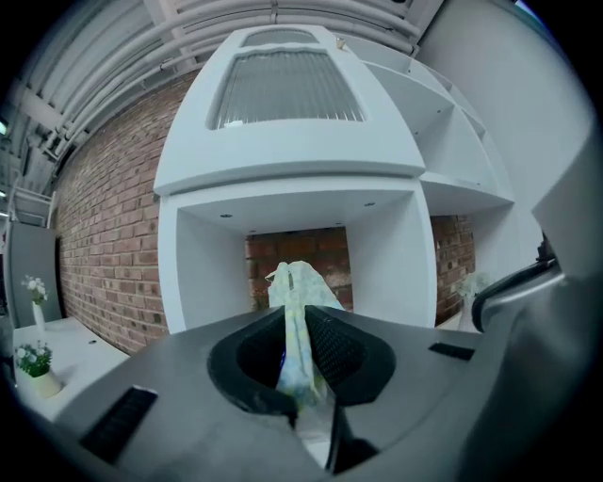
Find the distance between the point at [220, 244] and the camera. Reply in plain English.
That's 0.205 m.
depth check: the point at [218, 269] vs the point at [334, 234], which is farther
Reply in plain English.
The point at [334, 234] is further.
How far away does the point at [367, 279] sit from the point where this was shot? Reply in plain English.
It's about 0.263 m away.
